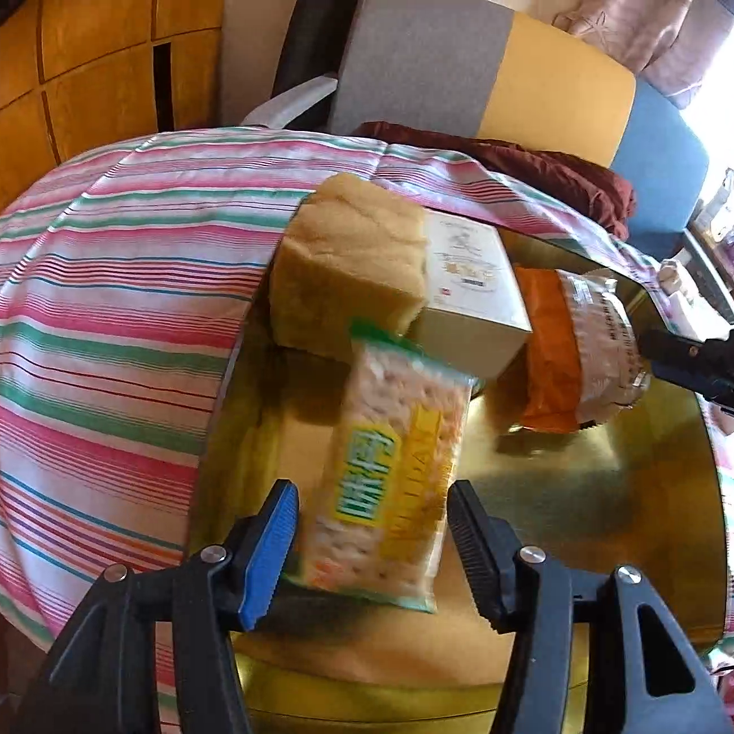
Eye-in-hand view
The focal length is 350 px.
Q: Going by the picture, should the tray at (576, 497) be shifted right or left to make it more off-centre?
A: right
Q: Sorting the image centre and the tray at (576, 497) by x ascending, which comes first, the object or the centre?
A: the centre
